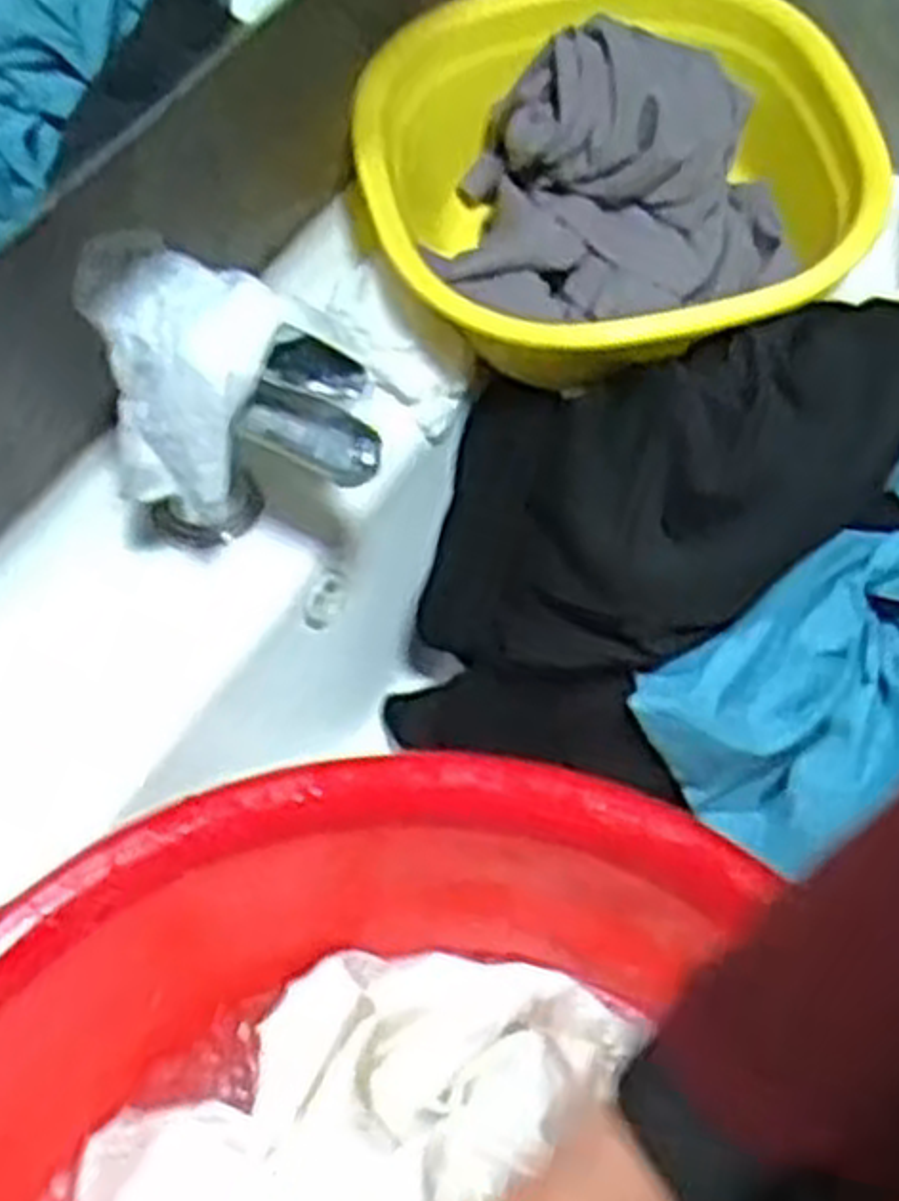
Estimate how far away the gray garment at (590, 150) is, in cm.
77.4
